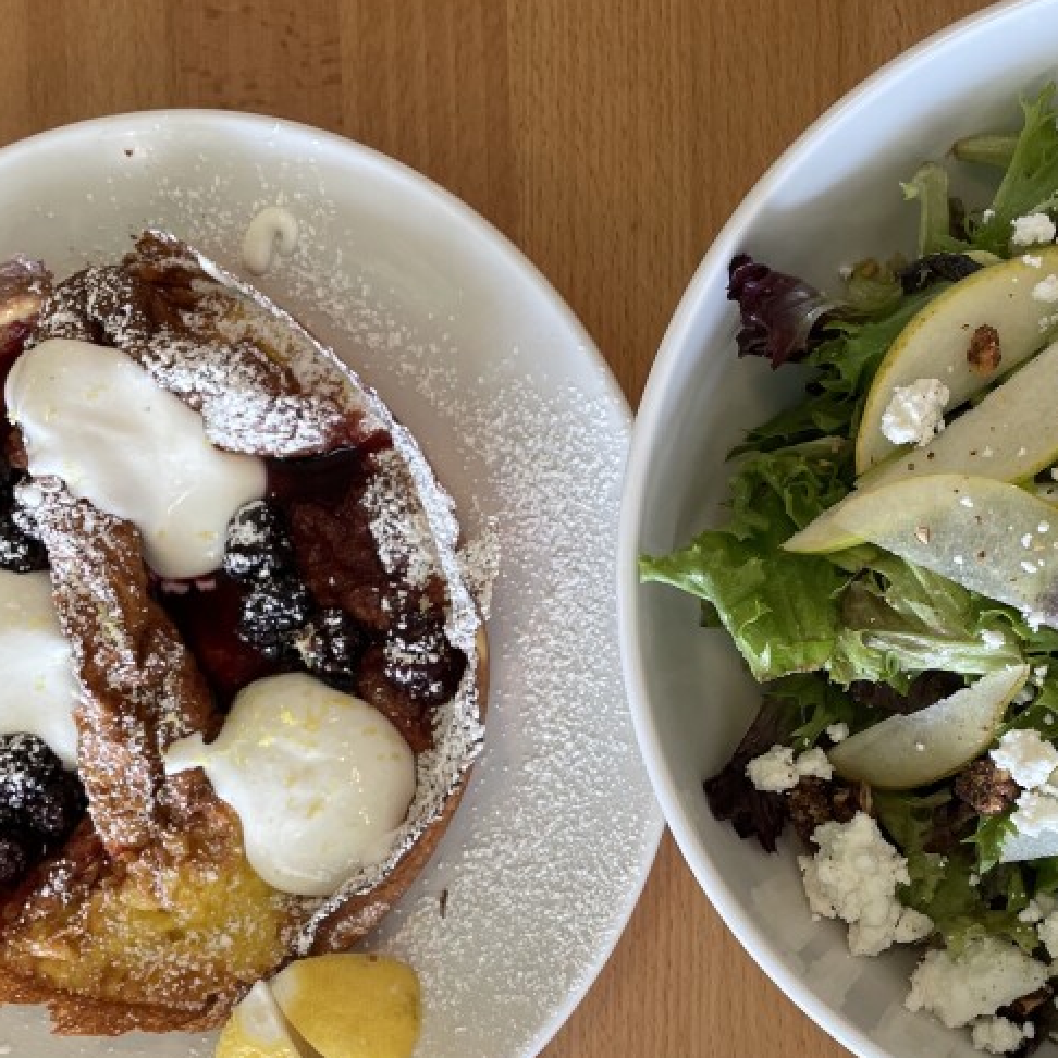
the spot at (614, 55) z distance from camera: 0.492 m.
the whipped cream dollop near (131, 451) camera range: 0.490 m.
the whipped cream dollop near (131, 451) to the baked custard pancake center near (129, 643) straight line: 0.042 m.
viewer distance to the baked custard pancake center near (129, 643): 0.491 m.
